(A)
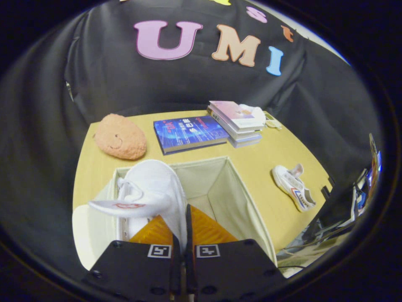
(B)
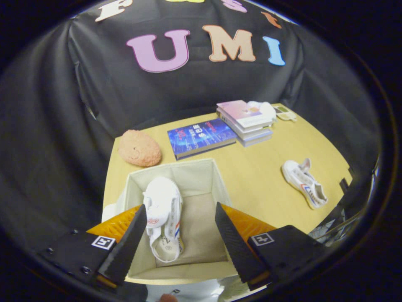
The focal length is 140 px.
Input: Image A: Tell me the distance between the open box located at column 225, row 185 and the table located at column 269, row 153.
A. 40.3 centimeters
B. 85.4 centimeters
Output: A
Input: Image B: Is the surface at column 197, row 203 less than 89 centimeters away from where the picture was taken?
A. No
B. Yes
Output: B
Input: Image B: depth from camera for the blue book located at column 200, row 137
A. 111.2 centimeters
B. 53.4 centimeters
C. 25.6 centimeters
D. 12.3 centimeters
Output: B
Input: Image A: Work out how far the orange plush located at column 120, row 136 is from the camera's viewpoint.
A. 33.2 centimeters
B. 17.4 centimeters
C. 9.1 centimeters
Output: A
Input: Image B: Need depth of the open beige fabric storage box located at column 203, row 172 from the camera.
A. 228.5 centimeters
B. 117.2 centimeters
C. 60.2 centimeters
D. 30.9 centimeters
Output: D
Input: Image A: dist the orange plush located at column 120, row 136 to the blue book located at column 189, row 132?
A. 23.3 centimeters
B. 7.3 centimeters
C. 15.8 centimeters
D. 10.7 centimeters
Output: A
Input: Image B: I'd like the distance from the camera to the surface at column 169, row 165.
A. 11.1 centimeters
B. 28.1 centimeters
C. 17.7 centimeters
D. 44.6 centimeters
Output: B
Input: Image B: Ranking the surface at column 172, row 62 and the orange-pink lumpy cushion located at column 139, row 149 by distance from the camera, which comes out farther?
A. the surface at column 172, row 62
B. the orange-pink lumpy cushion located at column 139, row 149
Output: A
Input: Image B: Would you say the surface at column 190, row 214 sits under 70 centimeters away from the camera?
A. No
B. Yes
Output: B
